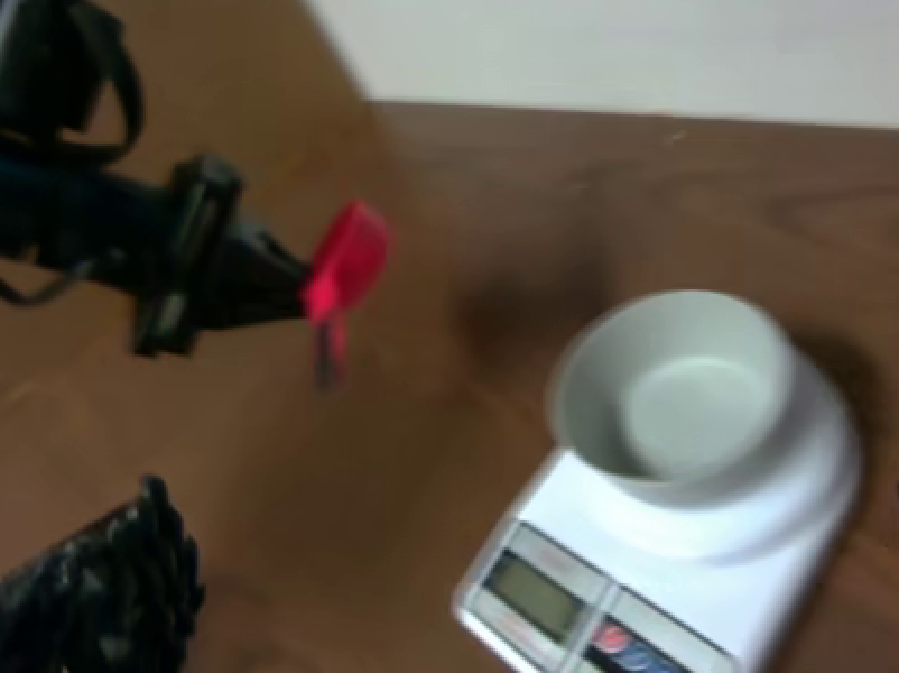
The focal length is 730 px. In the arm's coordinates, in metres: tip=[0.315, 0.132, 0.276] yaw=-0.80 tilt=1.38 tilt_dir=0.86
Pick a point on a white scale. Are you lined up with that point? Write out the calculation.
White scale: pixel (615, 584)
Spot straight below the gripper: below the picture
Offset right in the picture ≈ -0.060 m
Offset up in the picture ≈ 0.142 m
Picture right, in the arm's axes = (cos(yaw), sin(yaw)) = (cos(-0.80), sin(-0.80)) = (0.697, -0.717)
Picture up, in the arm's axes = (-sin(yaw), cos(yaw)) = (0.717, 0.697)
Move = offset right × picture right + offset up × picture up = -0.060 × (0.697, -0.717) + 0.142 × (0.717, 0.697) = (0.060, 0.142) m
Target = tip + move = (0.315, 0.132) + (0.060, 0.142) = (0.375, 0.274) m
Length of the move = √(0.060² + 0.142²) = 0.154 m
Lined up (within 0.02 m)? 0.154 ≥ 0.02, so no
